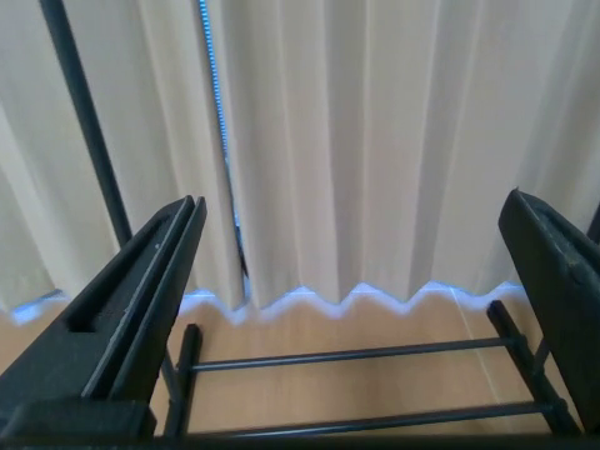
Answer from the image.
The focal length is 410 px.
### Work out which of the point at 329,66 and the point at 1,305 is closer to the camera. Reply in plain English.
That's the point at 329,66.

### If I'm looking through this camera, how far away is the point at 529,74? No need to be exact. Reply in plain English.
It's 70 cm away.

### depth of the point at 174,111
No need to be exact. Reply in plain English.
77 cm or so.

